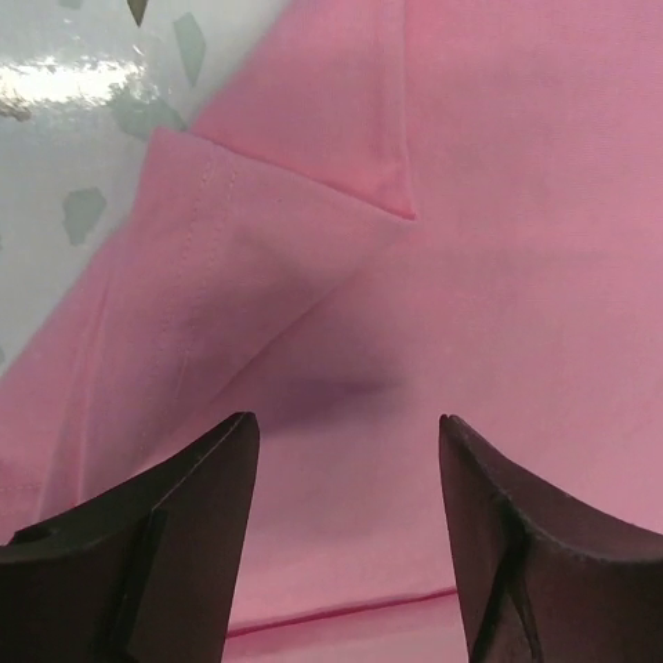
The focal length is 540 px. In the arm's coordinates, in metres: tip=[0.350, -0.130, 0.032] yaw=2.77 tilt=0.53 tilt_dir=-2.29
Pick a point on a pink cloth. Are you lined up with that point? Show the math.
Pink cloth: at (520, 217)
Where the gripper would land: (335, 390)
Error right in the image: about 0.057 m
Error up in the image: about 0.052 m
Image right, in the arm's axes = (cos(yaw), sin(yaw)) = (cos(2.77), sin(2.77)) = (-0.932, 0.363)
Image up, in the arm's axes = (-sin(yaw), cos(yaw)) = (-0.363, -0.932)
Move = error right * image right + error up * image up = 0.057 * (-0.932, 0.363) + 0.052 * (-0.363, -0.932) = (-0.072, -0.028) m
Goal = tip + move = (0.350, -0.130) + (-0.072, -0.028) = (0.278, -0.158) m
Length of the move = sqrt((-0.072)^2 + (-0.028)^2) = 0.077 m
Lined up (within 0.02 m)? 0.077 >= 0.02, so no
